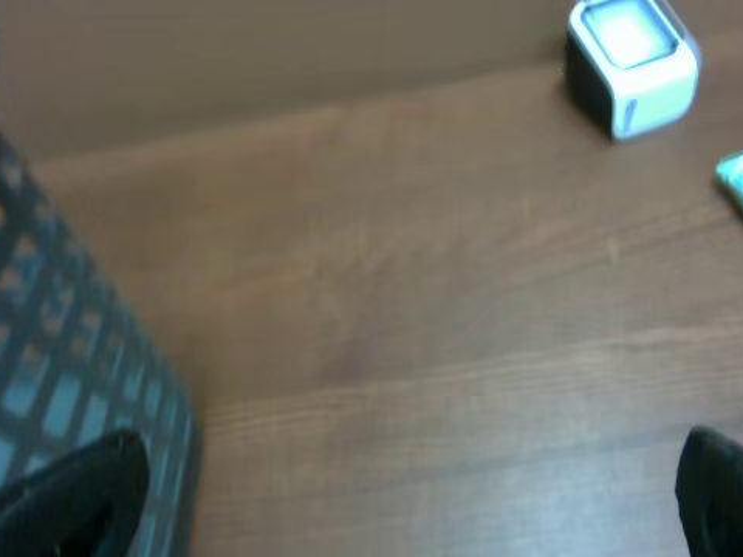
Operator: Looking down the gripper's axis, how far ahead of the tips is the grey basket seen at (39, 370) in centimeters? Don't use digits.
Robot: Eight centimetres.
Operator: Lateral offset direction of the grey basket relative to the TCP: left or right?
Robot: Left.
